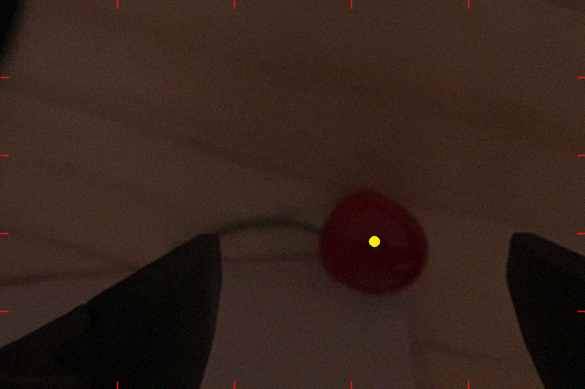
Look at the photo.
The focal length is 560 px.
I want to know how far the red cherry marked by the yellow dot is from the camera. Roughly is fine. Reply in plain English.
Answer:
The camera depth at the red cherry marked by the yellow dot is 132 millimetres.
